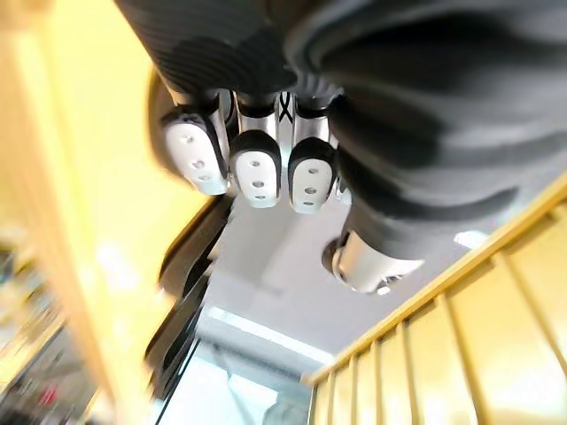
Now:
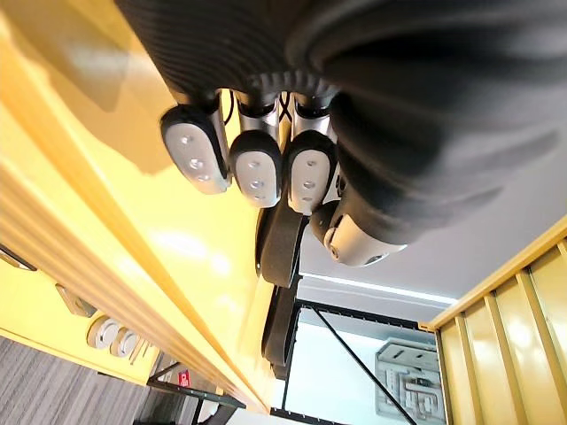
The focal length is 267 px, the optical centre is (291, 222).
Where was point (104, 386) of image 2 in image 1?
out of view
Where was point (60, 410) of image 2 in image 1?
out of view
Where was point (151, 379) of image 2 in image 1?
[11, 382]
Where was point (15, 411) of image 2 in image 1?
out of view
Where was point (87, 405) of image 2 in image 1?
out of view
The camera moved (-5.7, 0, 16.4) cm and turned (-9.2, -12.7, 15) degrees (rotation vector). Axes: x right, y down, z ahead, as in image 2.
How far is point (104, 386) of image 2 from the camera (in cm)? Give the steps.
Same point in image 1: out of view, so can't triangulate
Estimated depth ≈ 111.3 cm
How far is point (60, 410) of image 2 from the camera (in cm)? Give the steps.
Same point in image 1: out of view, so can't triangulate
Estimated depth ≈ 90.1 cm
